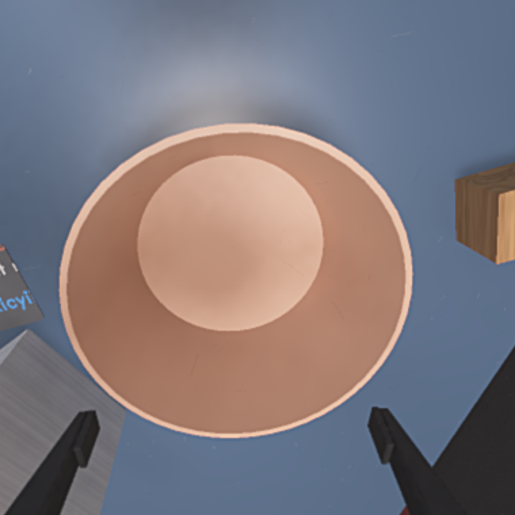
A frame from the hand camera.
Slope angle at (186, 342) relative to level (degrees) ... 76°
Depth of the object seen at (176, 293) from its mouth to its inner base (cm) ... 7.2 cm
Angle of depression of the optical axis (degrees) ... 67°
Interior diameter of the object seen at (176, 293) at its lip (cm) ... 14.5 cm
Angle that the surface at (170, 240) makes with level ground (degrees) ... 0°
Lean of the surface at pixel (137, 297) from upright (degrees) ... 14°
